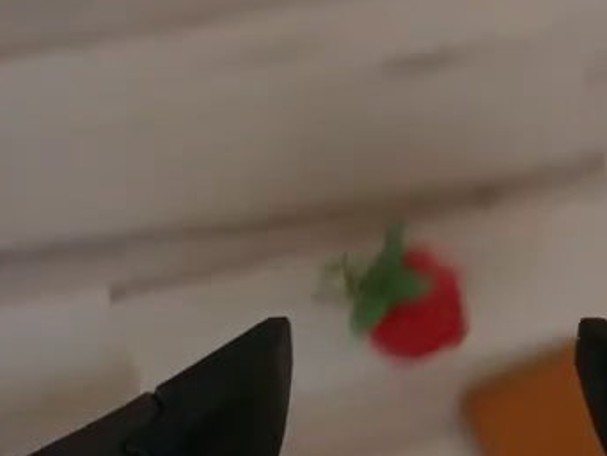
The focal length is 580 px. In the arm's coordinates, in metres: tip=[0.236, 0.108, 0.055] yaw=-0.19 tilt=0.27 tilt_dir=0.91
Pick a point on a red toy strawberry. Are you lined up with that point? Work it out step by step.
Red toy strawberry: at (403, 291)
Spot straight below the gripper: (404, 304)
Offset right in the image ≈ -0.001 m
Offset up in the image ≈ 0.004 m
Image right, in the arm's axes = (cos(yaw), sin(yaw)) = (cos(-0.19), sin(-0.19)) = (0.982, -0.189)
Image up, in the arm's axes = (-sin(yaw), cos(yaw)) = (0.189, 0.982)
Move = offset right × image right + offset up × image up = -0.001 × (0.982, -0.189) + 0.004 × (0.189, 0.982) = (0.000, 0.004) m
Target = tip + move = (0.236, 0.108) + (0.000, 0.004) = (0.236, 0.112) m
Length of the move = √(0.000² + 0.004²) = 0.004 m
Lined up (within 0.02 m)? 0.004 < 0.02, so yes
